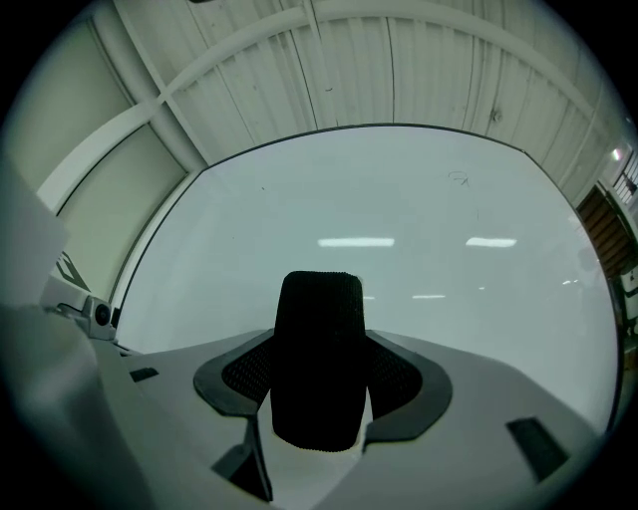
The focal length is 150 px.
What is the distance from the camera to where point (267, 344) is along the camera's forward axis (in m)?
0.08

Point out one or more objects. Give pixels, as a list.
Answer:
- eraser (319, 360)
- board (399, 220)
